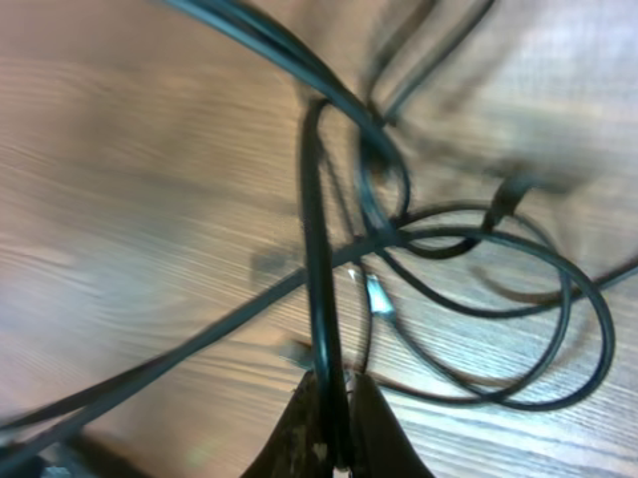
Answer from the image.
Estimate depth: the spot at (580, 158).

The spot at (580, 158) sits about 18.5 centimeters away.

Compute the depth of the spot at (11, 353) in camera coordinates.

The depth is 50.7 centimeters.

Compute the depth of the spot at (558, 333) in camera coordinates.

Around 20.7 centimeters.

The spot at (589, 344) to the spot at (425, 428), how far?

About 10.9 centimeters.

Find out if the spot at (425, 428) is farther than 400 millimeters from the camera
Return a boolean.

False

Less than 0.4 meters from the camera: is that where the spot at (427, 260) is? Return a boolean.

True

